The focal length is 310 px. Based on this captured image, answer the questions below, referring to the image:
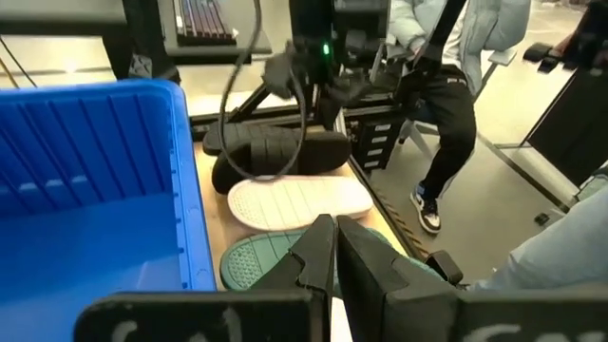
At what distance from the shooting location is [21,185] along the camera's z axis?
0.434m

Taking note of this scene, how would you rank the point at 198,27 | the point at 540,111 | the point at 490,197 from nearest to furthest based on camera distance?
1. the point at 198,27
2. the point at 490,197
3. the point at 540,111

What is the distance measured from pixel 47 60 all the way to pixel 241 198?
2741mm

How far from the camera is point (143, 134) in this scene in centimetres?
43.4

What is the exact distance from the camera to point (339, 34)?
39.6 centimetres

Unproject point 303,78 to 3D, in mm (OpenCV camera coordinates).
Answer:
(-4, -131, 420)

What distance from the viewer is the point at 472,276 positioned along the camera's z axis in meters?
1.457

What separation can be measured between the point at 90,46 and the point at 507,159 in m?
3.327

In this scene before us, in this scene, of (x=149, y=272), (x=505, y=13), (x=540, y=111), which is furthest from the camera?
(x=540, y=111)

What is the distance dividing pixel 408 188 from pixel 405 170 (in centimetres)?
16.1

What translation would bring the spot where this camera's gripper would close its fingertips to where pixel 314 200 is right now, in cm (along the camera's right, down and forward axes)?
(0.3, 2.3, 38.0)

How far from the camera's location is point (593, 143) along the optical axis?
172.3cm

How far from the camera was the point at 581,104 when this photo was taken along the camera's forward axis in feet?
5.817

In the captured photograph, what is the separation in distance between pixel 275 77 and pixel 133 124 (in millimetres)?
206

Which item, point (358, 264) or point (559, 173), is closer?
point (358, 264)

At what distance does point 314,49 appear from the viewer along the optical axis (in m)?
0.411

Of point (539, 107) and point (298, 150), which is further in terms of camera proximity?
point (539, 107)

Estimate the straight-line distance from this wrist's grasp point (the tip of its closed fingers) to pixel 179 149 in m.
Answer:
0.262

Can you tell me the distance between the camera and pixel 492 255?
1.560 metres

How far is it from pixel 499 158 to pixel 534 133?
275 mm

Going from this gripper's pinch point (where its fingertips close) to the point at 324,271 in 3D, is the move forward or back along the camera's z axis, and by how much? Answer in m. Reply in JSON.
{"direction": "back", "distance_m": 0.044}

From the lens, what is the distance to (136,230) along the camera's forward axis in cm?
46.9

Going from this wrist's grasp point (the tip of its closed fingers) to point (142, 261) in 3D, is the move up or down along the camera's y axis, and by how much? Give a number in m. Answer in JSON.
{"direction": "down", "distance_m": 0.106}

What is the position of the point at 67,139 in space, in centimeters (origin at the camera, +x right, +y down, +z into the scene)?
(-32.1, -4.7, 41.0)

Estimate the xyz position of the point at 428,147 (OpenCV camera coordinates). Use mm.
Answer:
(810, -174, 2031)

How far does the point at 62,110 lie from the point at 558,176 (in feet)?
8.410

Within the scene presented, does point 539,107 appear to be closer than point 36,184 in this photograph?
No
